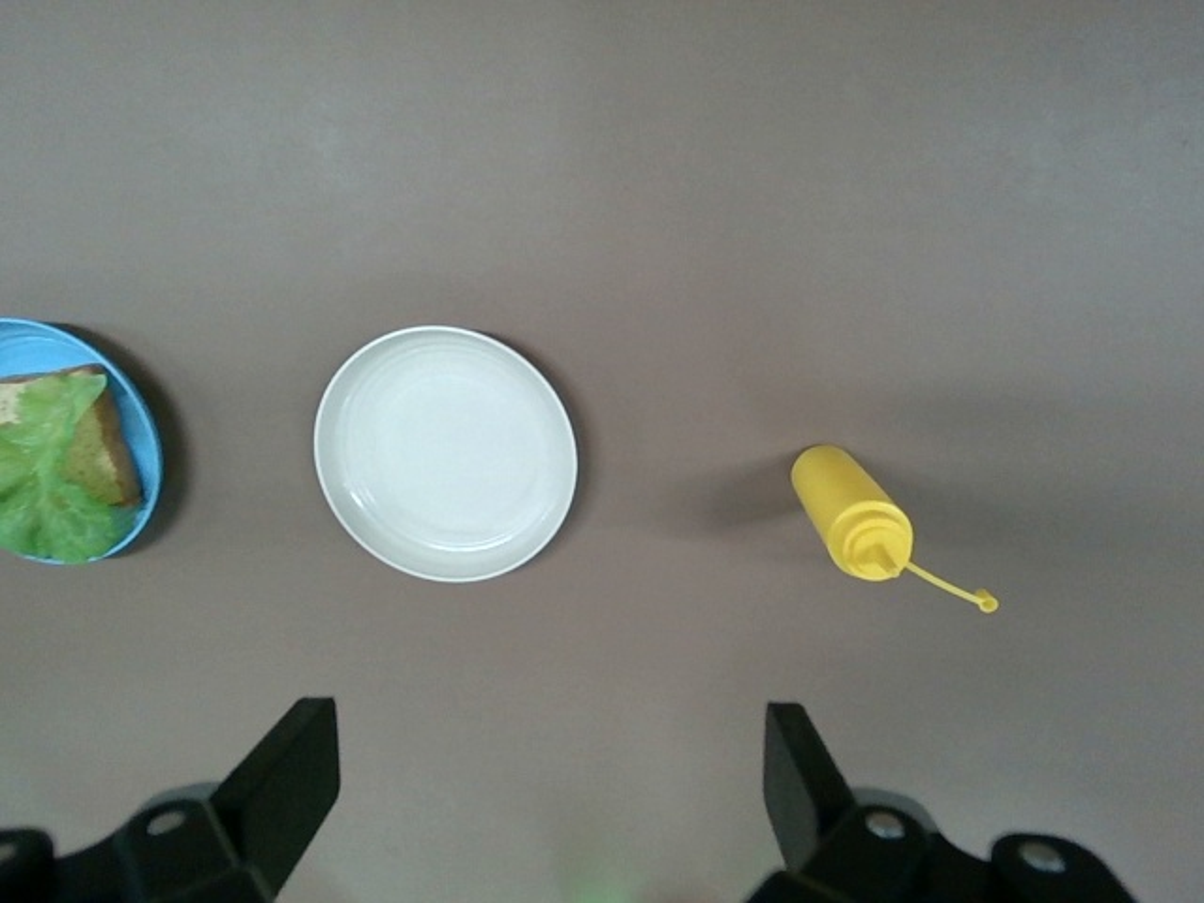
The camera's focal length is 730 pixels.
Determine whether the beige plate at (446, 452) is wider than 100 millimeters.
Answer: Yes.
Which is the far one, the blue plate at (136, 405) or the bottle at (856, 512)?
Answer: The blue plate, I'd say.
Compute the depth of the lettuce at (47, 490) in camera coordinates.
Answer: That's 55.8 centimeters.
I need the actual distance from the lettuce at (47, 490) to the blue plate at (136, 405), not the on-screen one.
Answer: 9.4 centimeters
